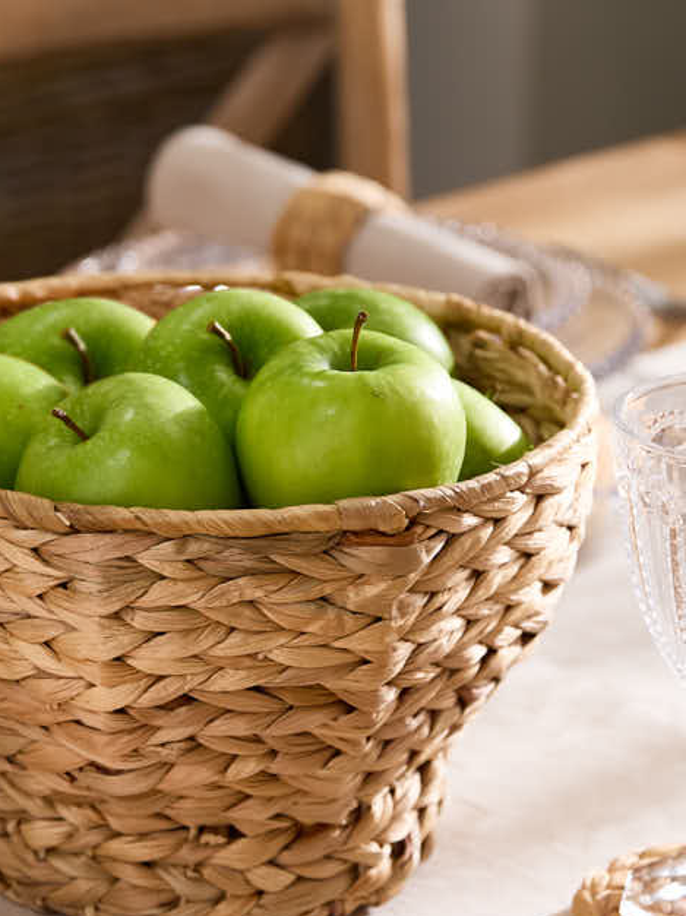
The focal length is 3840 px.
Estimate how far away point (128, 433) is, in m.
1.29
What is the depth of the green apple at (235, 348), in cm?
136.3
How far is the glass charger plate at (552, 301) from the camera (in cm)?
173.4
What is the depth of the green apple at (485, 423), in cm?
133.9
